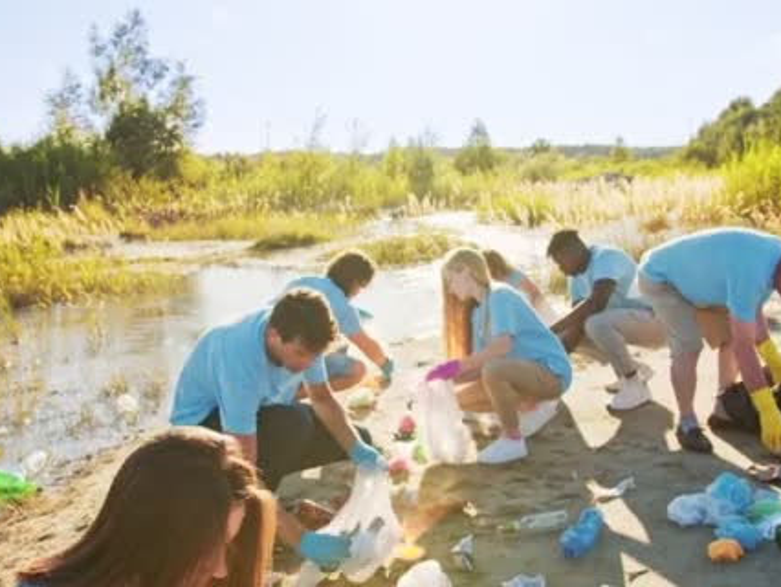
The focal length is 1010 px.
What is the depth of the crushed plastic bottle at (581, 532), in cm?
391.0
